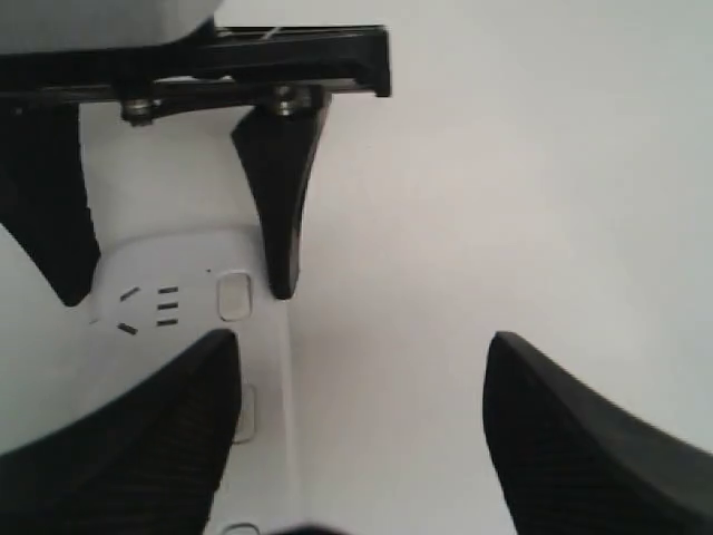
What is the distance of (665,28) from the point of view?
30.3 centimetres

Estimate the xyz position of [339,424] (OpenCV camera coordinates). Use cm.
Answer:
(-0.6, 7.0, 21.4)

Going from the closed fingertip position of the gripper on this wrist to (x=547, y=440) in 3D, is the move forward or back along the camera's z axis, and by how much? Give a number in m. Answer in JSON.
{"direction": "back", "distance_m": 0.033}

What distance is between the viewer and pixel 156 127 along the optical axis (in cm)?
27.5

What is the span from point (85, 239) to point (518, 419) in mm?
176

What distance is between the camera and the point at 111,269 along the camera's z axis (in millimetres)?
216

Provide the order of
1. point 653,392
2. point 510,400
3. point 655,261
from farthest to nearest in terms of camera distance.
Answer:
point 655,261, point 653,392, point 510,400

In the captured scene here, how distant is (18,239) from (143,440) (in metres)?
0.147

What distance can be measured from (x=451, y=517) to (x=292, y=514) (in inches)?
2.37

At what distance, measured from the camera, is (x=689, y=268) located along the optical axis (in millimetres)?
242

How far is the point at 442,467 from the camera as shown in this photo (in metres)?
0.207

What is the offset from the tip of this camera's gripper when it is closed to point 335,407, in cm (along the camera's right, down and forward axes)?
(-0.9, 3.0, 9.6)

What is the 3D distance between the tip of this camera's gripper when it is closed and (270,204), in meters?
0.081

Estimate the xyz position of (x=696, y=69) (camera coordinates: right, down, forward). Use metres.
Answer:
(0.179, -0.092, 0.290)

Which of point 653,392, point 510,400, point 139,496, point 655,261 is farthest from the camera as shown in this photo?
point 655,261

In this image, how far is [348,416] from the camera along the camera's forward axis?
0.705 ft

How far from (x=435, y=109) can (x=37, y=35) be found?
20.8 centimetres

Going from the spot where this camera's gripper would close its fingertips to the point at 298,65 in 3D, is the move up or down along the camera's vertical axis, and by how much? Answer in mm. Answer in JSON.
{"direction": "up", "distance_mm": 88}

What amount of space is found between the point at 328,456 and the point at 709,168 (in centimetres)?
22.0

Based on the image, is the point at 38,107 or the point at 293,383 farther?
the point at 293,383

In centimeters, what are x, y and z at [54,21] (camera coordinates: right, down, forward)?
(-5.2, -3.9, 9.6)

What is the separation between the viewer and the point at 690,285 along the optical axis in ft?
0.781

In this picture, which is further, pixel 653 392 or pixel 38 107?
pixel 653 392

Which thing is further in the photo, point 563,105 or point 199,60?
point 563,105

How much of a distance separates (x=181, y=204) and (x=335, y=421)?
122 mm

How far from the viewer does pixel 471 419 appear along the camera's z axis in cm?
21.4

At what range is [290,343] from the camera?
0.745 ft
